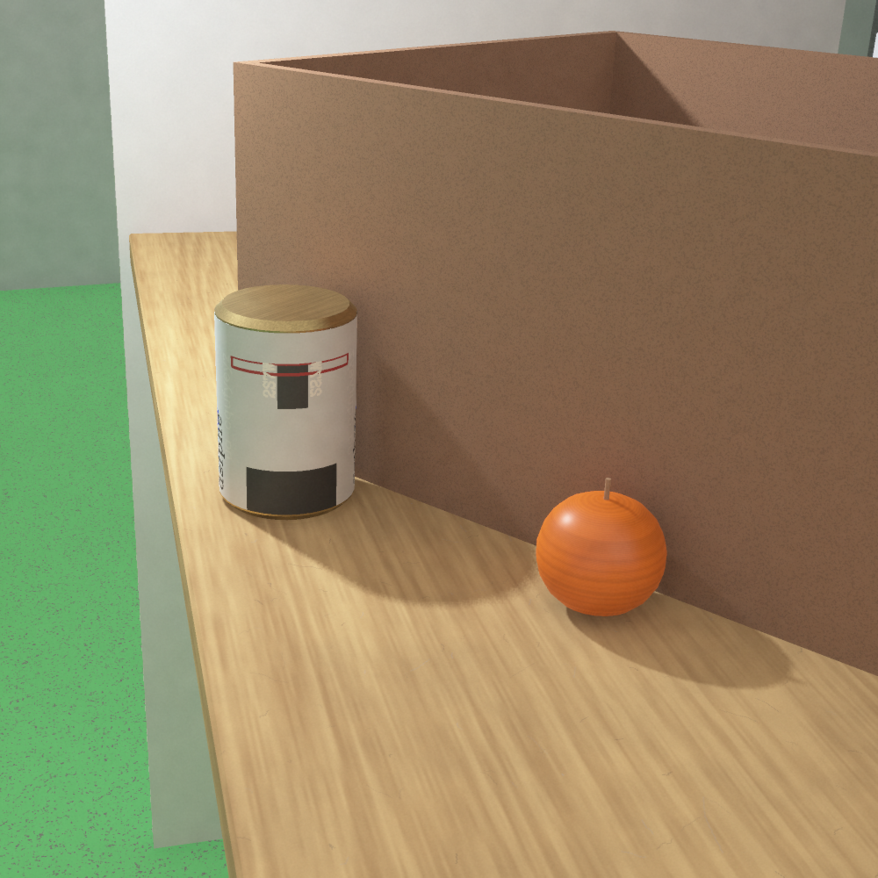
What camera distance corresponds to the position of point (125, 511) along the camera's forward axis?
2.34 metres

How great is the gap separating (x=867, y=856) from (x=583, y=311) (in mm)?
269

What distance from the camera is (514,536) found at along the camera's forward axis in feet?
2.18

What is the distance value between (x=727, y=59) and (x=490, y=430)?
16.84 inches

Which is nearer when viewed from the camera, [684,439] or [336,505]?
[684,439]

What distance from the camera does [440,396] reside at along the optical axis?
0.67 metres

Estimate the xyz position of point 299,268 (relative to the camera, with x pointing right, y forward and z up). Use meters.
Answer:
(-0.078, 0.707, 0.095)

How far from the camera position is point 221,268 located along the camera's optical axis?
1126 mm

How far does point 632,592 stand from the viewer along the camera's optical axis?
56.8 cm

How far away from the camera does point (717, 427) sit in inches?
22.43

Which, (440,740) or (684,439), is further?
(684,439)

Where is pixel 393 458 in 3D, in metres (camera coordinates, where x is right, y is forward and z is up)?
(-0.025, 0.703, -0.011)

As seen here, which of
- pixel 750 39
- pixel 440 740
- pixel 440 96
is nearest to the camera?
pixel 440 740

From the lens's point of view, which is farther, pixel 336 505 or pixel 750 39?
pixel 750 39

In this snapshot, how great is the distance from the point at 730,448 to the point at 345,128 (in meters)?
0.26

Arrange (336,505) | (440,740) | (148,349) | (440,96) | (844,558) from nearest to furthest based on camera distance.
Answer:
(440,740), (844,558), (440,96), (336,505), (148,349)

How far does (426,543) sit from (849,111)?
18.32 inches

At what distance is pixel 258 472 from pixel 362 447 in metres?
0.08

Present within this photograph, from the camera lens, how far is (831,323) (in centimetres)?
52.3

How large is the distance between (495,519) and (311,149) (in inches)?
8.66

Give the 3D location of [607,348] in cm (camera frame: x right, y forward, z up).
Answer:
(7.9, 59.5, 4.3)

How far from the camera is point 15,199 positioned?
3.51 meters

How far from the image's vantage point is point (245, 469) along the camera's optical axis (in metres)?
0.66
